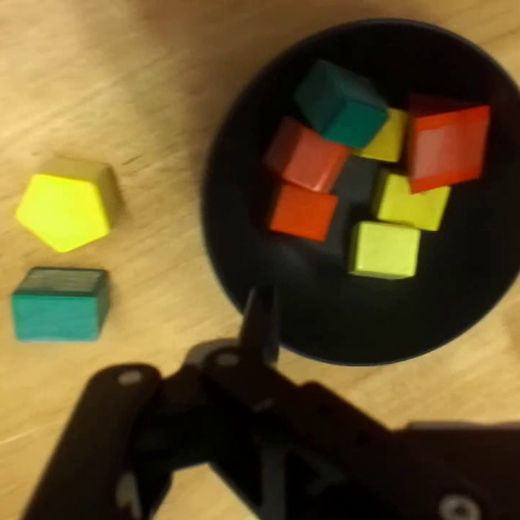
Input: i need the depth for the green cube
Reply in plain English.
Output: Depth: 24.5 cm.
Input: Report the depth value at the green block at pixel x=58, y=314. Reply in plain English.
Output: It's about 27.1 cm away.
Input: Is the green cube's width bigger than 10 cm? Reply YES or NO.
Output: NO
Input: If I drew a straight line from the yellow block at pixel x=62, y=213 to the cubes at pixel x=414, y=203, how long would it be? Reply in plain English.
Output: It comes to 17.9 cm.
